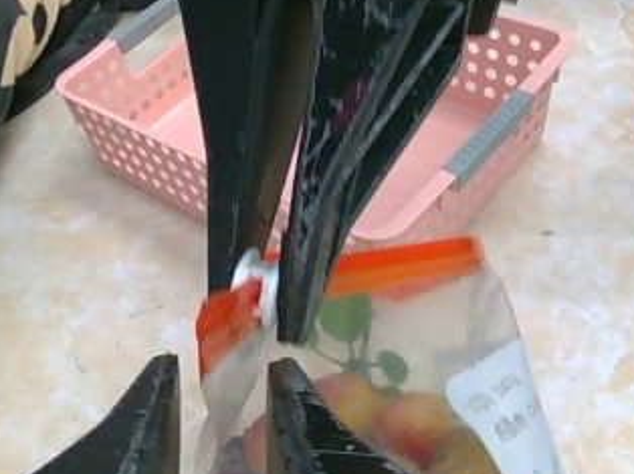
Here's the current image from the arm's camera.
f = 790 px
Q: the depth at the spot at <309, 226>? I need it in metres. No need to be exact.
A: 0.15 metres.
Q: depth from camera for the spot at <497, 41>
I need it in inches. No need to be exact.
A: 22 inches.
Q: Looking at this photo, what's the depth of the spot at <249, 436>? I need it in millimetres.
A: 152 millimetres.
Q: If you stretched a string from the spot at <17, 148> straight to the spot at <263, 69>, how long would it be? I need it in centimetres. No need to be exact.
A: 57 centimetres.
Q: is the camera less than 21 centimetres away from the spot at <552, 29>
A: No.
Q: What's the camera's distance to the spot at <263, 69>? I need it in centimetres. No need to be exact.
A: 14 centimetres.
